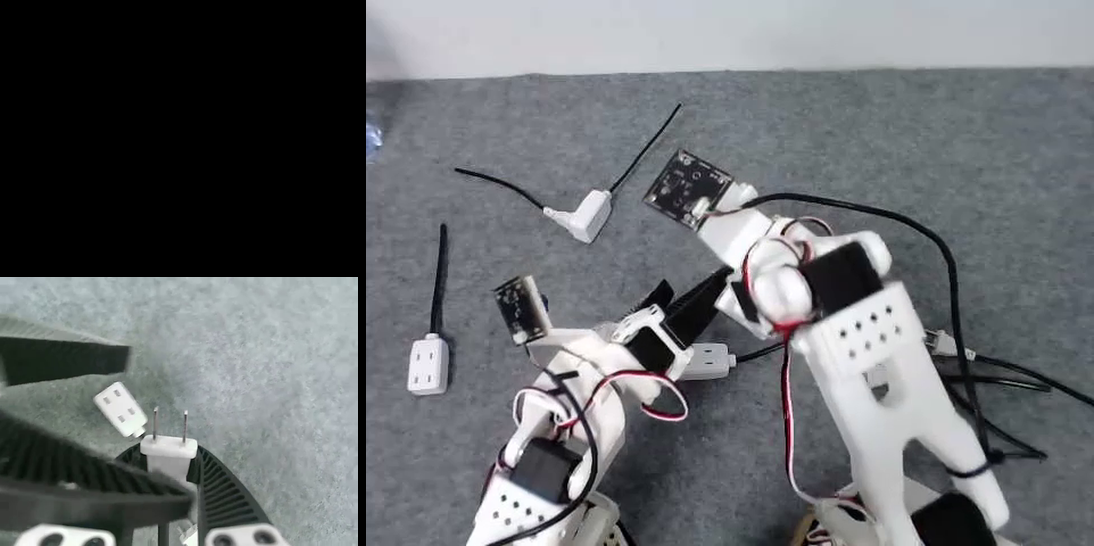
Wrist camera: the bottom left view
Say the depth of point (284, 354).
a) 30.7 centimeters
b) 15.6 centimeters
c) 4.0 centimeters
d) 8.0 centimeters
a) 30.7 centimeters
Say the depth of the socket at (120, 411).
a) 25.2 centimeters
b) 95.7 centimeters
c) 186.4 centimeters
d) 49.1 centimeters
a) 25.2 centimeters
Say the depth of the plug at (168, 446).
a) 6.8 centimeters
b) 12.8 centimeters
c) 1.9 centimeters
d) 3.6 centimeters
b) 12.8 centimeters
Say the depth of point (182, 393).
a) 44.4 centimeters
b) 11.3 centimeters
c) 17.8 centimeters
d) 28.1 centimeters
d) 28.1 centimeters
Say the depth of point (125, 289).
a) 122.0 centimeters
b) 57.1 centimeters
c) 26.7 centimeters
c) 26.7 centimeters
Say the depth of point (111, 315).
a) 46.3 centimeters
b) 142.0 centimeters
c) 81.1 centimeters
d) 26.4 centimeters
d) 26.4 centimeters
